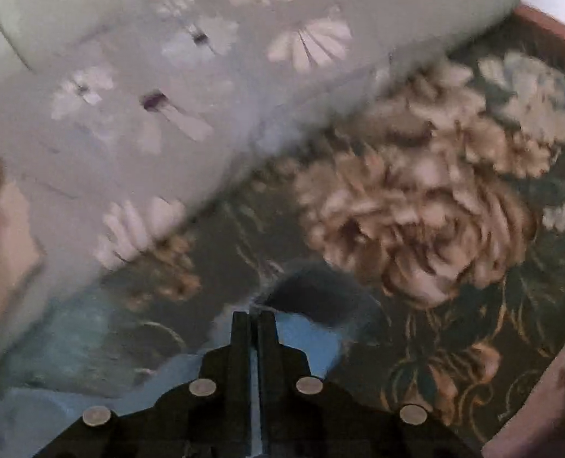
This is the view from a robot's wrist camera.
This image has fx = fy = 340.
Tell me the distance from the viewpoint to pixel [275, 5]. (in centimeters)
around 47.9 cm
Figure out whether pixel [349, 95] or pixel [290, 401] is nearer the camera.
pixel [290, 401]
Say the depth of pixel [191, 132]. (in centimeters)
around 33.9 cm
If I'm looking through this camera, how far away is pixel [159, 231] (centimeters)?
around 33.5 cm
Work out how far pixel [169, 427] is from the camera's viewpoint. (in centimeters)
around 6.1 cm
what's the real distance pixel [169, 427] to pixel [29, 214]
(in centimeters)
around 40.7 cm
